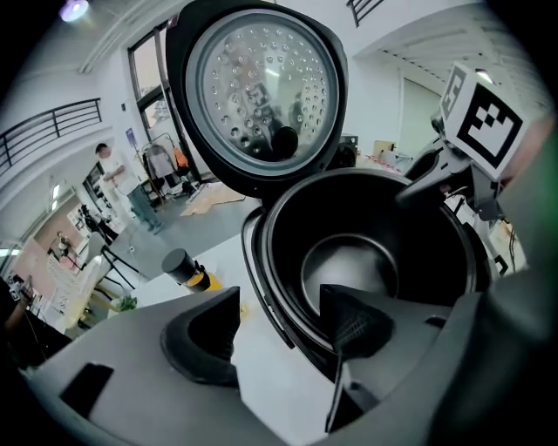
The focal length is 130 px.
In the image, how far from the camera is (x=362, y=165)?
6.841 feet

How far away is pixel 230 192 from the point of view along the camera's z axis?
2441 millimetres

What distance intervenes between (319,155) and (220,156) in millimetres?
168

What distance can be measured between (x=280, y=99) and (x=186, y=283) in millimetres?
256

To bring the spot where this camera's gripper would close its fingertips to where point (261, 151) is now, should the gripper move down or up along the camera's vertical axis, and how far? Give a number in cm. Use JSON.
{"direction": "up", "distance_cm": 14.8}

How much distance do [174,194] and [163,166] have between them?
0.713 meters

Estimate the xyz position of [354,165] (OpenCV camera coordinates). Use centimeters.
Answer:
(118.9, -90.0, 184.2)

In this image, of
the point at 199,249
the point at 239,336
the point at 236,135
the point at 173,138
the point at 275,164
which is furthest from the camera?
the point at 173,138

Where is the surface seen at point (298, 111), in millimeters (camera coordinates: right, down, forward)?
(27, -160, 157)

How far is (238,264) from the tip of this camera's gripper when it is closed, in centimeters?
27.3

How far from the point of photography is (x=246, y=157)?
0.150 metres

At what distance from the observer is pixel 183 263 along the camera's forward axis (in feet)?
0.392

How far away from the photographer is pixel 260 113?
0.132 metres

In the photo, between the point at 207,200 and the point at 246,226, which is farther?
the point at 207,200

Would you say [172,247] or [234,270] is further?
[172,247]

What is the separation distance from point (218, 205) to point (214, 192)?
57.1 centimetres

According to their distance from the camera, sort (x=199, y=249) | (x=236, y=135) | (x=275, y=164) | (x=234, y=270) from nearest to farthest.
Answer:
(x=236, y=135) → (x=275, y=164) → (x=234, y=270) → (x=199, y=249)

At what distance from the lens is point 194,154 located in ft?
8.329

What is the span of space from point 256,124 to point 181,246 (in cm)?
192.0

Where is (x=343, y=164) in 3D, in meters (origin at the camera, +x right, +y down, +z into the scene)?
(0.989, -0.910, 1.847)

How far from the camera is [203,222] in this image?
1838mm

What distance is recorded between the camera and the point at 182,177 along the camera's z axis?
2612 millimetres

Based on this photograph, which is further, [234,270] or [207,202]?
[207,202]

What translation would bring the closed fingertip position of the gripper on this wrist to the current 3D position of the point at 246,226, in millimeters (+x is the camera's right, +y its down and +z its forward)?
(-59, -46, 85)

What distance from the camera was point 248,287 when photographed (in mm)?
291

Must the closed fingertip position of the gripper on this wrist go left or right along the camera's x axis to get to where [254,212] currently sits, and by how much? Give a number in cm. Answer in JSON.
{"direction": "left", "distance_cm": 5.1}
